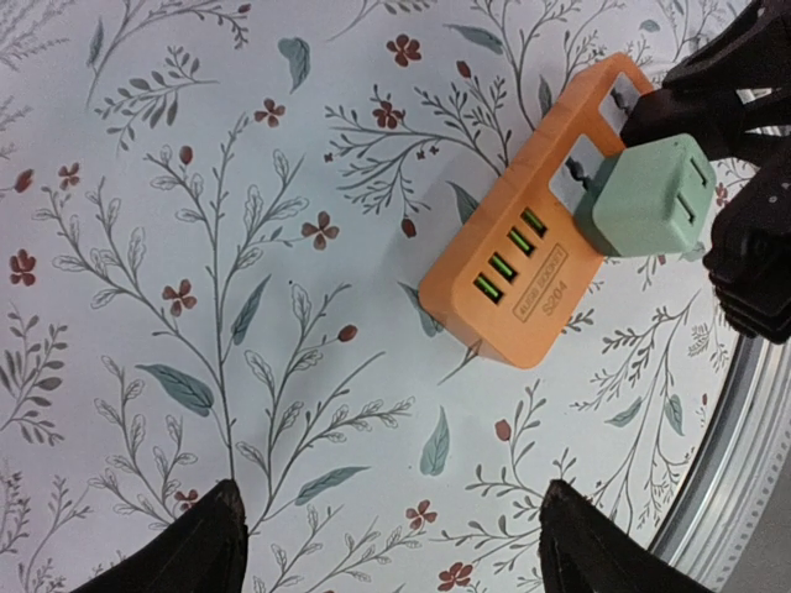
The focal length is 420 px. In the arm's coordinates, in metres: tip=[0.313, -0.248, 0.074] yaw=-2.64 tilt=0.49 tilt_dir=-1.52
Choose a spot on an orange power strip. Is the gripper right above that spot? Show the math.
Orange power strip: at (507, 284)
Spot straight below the gripper: (351, 419)
Offset right in the image ≈ 0.053 m
Offset up in the image ≈ 0.054 m
Image right, in the arm's axes = (cos(yaw), sin(yaw)) = (cos(-2.64), sin(-2.64)) = (-0.877, -0.481)
Image up, in the arm's axes = (-sin(yaw), cos(yaw)) = (0.481, -0.877)
Move = offset right * image right + offset up * image up = 0.053 * (-0.877, -0.481) + 0.054 * (0.481, -0.877) = (-0.021, -0.073) m
Target = tip + move = (0.313, -0.248) + (-0.021, -0.073) = (0.292, -0.321) m
Length of the move = sqrt((-0.021)^2 + (-0.073)^2) = 0.076 m
Lined up (within 0.02 m)? 0.076 >= 0.02, so no
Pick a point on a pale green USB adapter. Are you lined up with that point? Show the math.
Pale green USB adapter: at (647, 203)
Spot straight below the gripper: (351, 419)
Offset right in the image ≈ 0.086 m
Offset up in the image ≈ 0.080 m
Image right, in the arm's axes = (cos(yaw), sin(yaw)) = (cos(-2.64), sin(-2.64)) = (-0.877, -0.481)
Image up, in the arm's axes = (-sin(yaw), cos(yaw)) = (0.481, -0.877)
Move = offset right * image right + offset up * image up = 0.086 * (-0.877, -0.481) + 0.080 * (0.481, -0.877) = (-0.037, -0.112) m
Target = tip + move = (0.313, -0.248) + (-0.037, -0.112) = (0.276, -0.360) m
Length of the move = sqrt((-0.037)^2 + (-0.112)^2) = 0.118 m
Lined up (within 0.02 m)? 0.118 >= 0.02, so no
